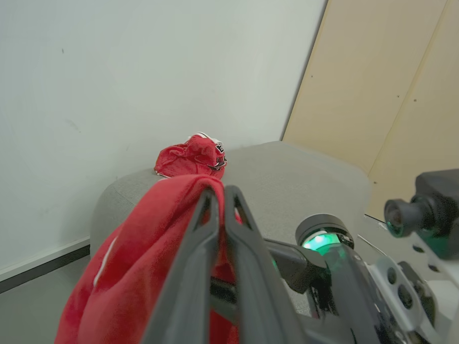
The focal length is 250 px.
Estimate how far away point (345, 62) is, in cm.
142.3
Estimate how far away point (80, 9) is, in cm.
50.7
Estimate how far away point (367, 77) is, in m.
1.363
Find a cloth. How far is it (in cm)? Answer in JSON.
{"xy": [196, 157], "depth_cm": 59.4}
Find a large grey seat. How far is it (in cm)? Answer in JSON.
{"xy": [296, 183], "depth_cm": 72.6}
